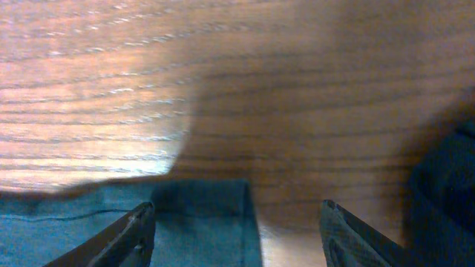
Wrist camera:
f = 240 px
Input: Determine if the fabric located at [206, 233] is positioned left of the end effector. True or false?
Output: true
